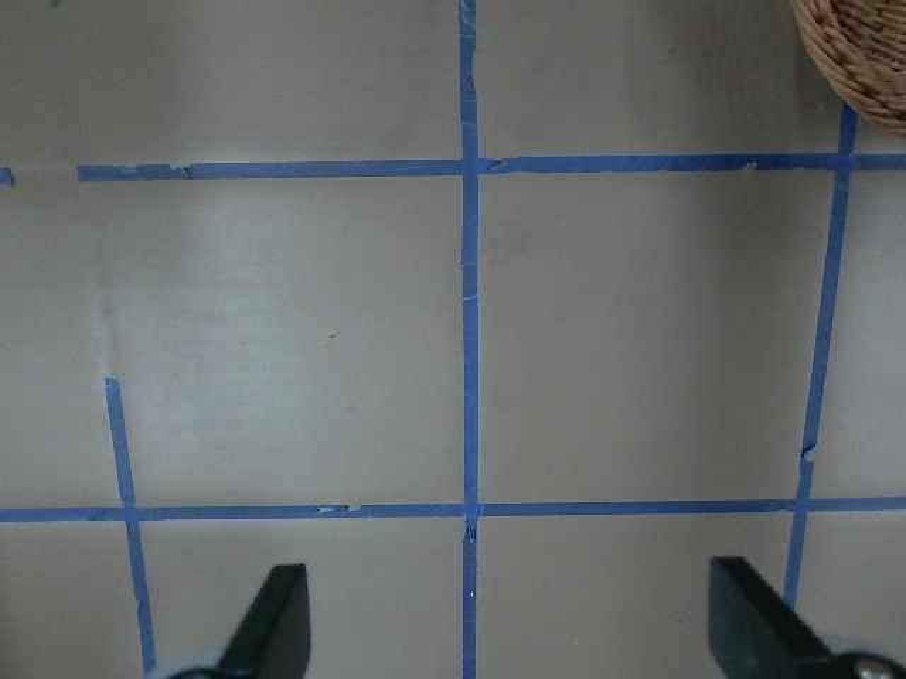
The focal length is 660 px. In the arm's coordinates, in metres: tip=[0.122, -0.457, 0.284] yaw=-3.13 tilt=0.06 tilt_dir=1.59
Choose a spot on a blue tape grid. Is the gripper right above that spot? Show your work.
Blue tape grid: pixel (469, 340)
Where the gripper would land: (474, 352)
Offset right in the image ≈ -0.003 m
Offset up in the image ≈ 0.008 m
Image right, in the arm's axes = (cos(yaw), sin(yaw)) = (cos(-3.13), sin(-3.13)) = (-1.000, -0.012)
Image up, in the arm's axes = (-sin(yaw), cos(yaw)) = (0.012, -1.000)
Move = offset right × image right + offset up × image up = -0.003 × (-1.000, -0.012) + 0.008 × (0.012, -1.000) = (0.003, -0.008) m
Target = tip + move = (0.122, -0.457) + (0.003, -0.008) = (0.125, -0.465) m
Distance to move = √(0.003² + (-0.008)²) = 0.009 m
Lined up (within 0.02 m)? 0.009 < 0.02, so yes
